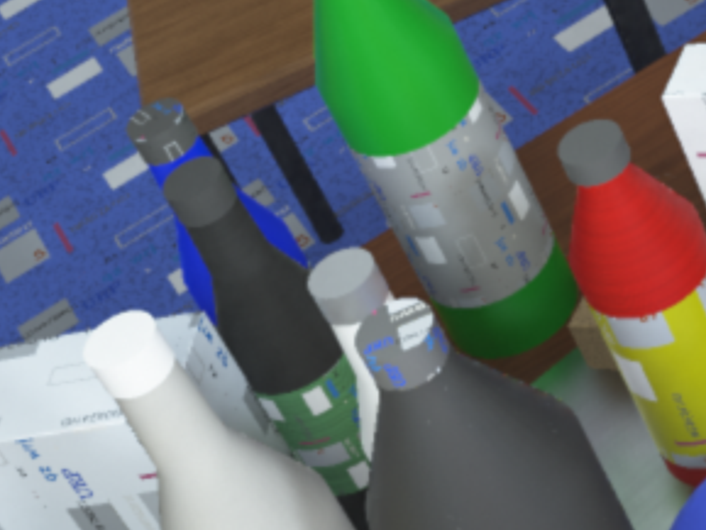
Query: How far away does the surface at 208,301 sit from the point where this was shot?
Result: about 1.20 meters
Query: What is the depth value of the surface at 533,282?
Result: about 1.26 meters
Query: So how far away from us is the surface at 560,340 in this picture?
Result: about 1.28 meters
Query: Give me the range from the camera to the surface at 106,482.
Result: about 1.12 meters
Query: Of the surface at 155,282 and the surface at 411,406, is the latter farther from the camera? True or false?
Result: false
Query: How far apart, point to point, are the surface at 208,301 and the surface at 533,282?
Result: about 0.18 meters
Query: Estimate the real-world distance between the surface at 106,482 and the surface at 560,340.
Result: about 0.28 meters
Query: The surface at 291,106: less than 1.4 meters from camera? True or false?
Result: false
